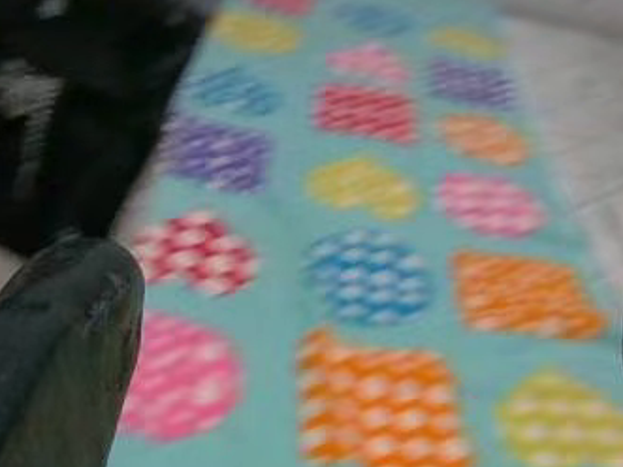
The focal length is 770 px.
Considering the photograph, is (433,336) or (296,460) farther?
(433,336)

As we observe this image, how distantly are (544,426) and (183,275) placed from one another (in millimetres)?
321

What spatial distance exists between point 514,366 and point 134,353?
0.587 metres

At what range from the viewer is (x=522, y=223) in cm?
83.8

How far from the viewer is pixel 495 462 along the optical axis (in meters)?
0.555

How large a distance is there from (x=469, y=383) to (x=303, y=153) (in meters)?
0.354

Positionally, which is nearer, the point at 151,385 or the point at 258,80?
the point at 151,385

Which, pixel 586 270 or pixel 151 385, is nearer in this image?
pixel 151 385

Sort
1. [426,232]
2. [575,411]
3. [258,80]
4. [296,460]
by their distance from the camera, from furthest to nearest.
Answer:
[258,80] > [426,232] > [575,411] > [296,460]

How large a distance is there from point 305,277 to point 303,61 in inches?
18.00

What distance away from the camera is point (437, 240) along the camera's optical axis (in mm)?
782

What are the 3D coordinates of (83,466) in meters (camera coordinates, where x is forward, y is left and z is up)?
(0.082, 0.024, -0.025)

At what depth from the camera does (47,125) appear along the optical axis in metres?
1.134

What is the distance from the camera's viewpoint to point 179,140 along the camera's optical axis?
835mm

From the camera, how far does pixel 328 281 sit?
0.695 metres

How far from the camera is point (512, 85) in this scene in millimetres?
1145

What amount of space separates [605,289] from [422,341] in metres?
0.234

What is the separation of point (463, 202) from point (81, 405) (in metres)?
0.799

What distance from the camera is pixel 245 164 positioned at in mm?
825

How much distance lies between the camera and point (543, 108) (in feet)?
3.630

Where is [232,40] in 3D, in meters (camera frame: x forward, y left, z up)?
(1.060, 0.107, 0.263)

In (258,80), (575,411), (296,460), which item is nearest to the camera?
(296,460)

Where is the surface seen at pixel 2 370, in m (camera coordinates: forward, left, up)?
(0.067, 0.027, -0.012)
